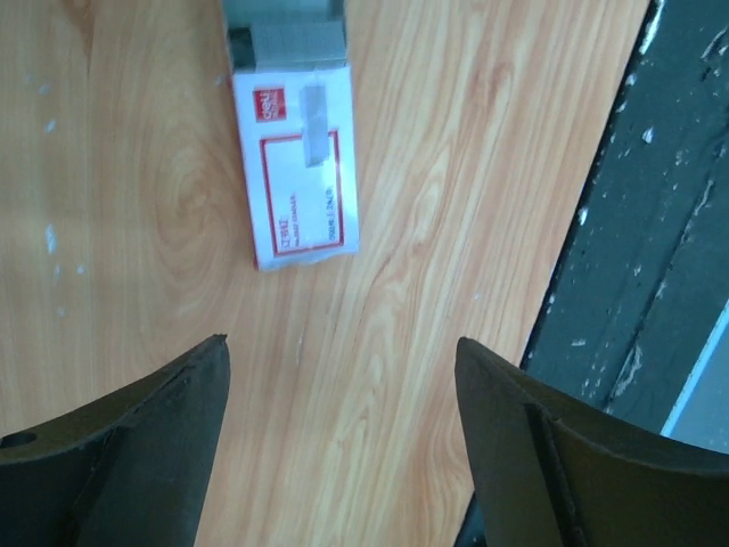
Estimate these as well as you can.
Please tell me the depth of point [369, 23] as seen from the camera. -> 168 mm
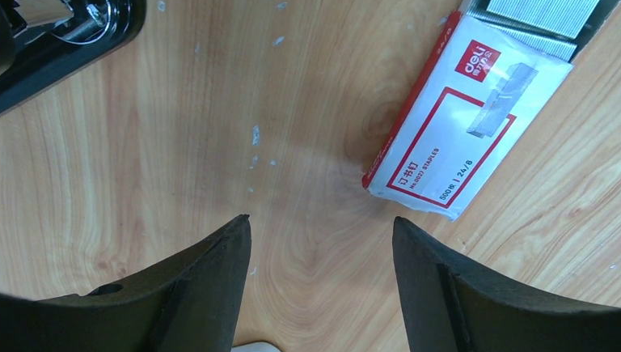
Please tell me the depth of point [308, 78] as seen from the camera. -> 125 mm
